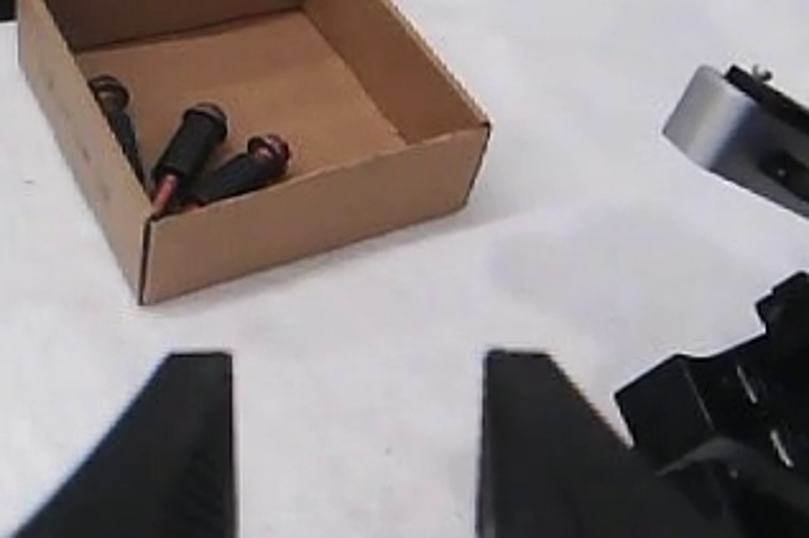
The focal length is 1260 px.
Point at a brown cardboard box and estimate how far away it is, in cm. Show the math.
Pixel: (307, 215)
Opposite edges: (61, 147), (423, 38)
Apparent size = sqrt((423 - 61)**2 + (147 - 38)**2) = 378 px
True size ~ 15.7 cm
Distance from the camera = focal length * true size / apparent size = 1260 * 15.7 / 378 = 52.3 cm
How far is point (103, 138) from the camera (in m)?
0.47
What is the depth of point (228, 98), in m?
0.56
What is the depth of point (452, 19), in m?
0.63
